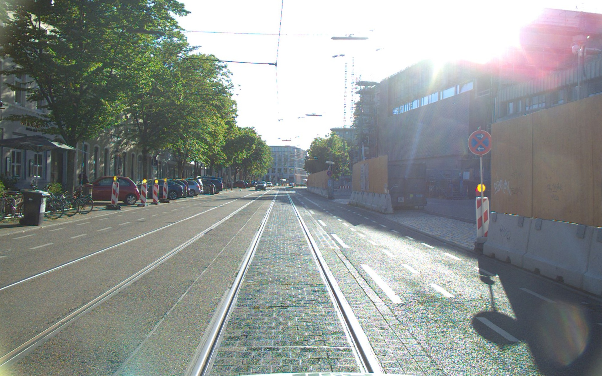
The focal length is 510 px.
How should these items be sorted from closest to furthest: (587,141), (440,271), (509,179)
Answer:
1. (587,141)
2. (440,271)
3. (509,179)

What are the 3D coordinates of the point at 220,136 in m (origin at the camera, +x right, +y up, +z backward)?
(-9.48, 5.11, -56.08)

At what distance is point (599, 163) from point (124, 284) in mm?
7559

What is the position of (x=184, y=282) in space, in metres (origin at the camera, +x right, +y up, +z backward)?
(-1.79, -1.37, -7.48)

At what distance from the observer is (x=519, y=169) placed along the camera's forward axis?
10870 mm

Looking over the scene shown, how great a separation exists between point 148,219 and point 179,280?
11.9 meters

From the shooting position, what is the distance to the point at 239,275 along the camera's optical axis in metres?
8.27

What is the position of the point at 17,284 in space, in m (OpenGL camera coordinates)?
(-3.94, -1.31, -6.93)

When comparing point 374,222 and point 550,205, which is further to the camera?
point 374,222

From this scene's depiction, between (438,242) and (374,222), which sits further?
(374,222)

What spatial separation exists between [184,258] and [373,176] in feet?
74.1

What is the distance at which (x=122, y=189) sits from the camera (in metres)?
28.5

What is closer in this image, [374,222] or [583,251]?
[583,251]

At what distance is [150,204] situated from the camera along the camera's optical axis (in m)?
29.6

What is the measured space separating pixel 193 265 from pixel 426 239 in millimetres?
8313

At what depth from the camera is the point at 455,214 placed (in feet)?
80.8

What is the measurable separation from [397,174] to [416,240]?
53.1 feet

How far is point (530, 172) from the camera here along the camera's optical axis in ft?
34.2

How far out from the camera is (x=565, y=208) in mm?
9150

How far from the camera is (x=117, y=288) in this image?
694 centimetres

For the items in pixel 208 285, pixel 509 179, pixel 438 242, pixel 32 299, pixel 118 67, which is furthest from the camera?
pixel 118 67

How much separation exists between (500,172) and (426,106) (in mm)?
63535

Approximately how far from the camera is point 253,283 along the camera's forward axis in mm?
7758
